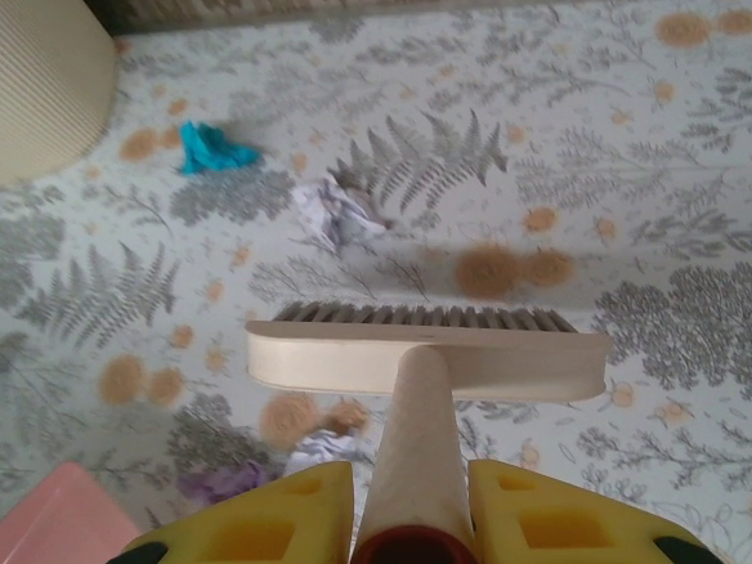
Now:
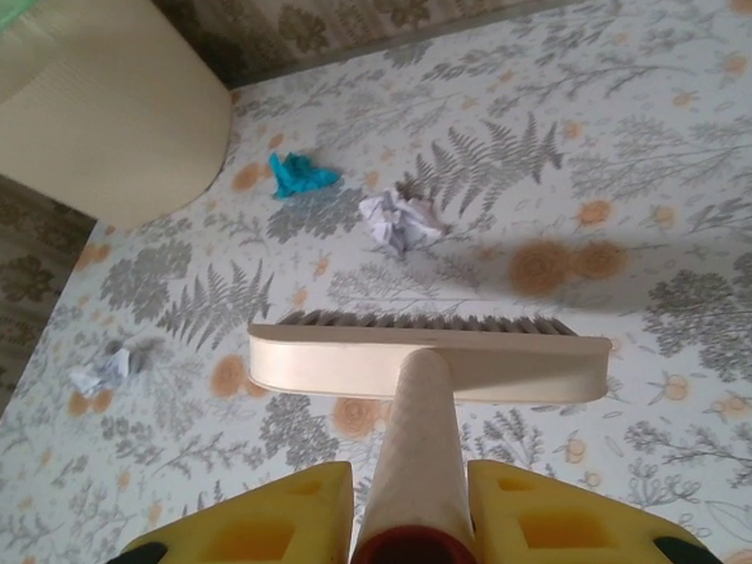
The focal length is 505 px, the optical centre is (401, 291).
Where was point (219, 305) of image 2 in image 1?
[106, 295]
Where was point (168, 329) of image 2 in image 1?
[32, 321]
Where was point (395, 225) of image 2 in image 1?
[334, 217]
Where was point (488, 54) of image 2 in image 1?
[427, 44]
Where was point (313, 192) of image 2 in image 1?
[229, 171]
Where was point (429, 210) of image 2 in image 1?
[368, 203]
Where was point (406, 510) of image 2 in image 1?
on the gripper
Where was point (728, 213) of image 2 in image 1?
[662, 230]
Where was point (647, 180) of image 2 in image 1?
[589, 192]
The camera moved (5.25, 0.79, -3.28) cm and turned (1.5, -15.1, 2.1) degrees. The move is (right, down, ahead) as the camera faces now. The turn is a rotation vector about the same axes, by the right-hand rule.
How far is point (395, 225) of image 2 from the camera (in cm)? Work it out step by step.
In image 1: (334, 217)
Lens distortion: small
Without the rotation = (334, 217) rotated by (-1.5, 15.1, -2.1) degrees = (465, 231)
Shift in x = 465 − 395 = 70 px
Pixels from centre = 465 − 401 = 64 px
Depth = (focal length × move right − pixels from centre × move ahead) / shift = (505 × 5.25 − 64 × (-3.28)) / 70 = (2651.25 − (-209.92)) / 70 = 2861.17 / 70 = 40.9 cm
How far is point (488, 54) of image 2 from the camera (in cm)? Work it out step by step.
In image 1: (427, 44)
Lens distortion: small
Without the rotation = (427, 44) rotated by (-1.5, 15.1, -2.1) degrees = (555, 46)
Shift in x = 555 − 488 = 67 px
Pixels from centre = 555 − 401 = 154 px
Depth = (focal length × move right − pixels from centre × move ahead) / shift = (505 × 5.25 − 154 × (-3.28)) / 67 = (2651.25 − (-505.12)) / 67 = 3156.37 / 67 = 47.1 cm
